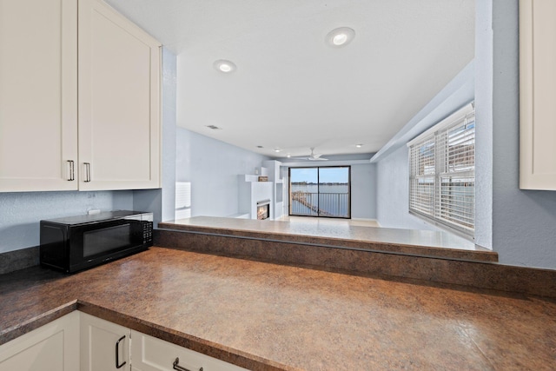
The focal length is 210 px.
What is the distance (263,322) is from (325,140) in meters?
4.47

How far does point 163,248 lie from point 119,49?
4.33 ft

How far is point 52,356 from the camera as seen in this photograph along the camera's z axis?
2.75ft

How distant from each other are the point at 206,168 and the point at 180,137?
2.98 ft

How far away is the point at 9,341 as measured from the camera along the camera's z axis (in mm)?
719

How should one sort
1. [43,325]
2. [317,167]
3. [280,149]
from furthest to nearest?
[317,167], [280,149], [43,325]

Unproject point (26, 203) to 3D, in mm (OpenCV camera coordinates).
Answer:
(-1401, 102, 1191)

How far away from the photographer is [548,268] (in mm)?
895

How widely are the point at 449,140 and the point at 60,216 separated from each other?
370cm

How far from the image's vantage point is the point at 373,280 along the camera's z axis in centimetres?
105

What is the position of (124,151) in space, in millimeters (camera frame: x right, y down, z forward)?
(-971, -215, 1354)

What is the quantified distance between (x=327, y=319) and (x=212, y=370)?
397 millimetres

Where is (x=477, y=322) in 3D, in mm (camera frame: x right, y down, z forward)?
(680, 468, 729)

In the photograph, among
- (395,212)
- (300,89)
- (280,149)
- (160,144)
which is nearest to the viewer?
(160,144)

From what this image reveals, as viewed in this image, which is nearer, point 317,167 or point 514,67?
point 514,67

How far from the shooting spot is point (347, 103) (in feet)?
8.54

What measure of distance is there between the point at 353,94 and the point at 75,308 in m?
2.66

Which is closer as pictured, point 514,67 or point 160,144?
point 514,67

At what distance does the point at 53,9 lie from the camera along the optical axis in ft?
3.31

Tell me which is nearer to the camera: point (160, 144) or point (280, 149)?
point (160, 144)

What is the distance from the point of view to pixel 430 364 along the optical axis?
56cm

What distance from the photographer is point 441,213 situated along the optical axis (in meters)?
2.77

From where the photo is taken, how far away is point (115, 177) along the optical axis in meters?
1.30
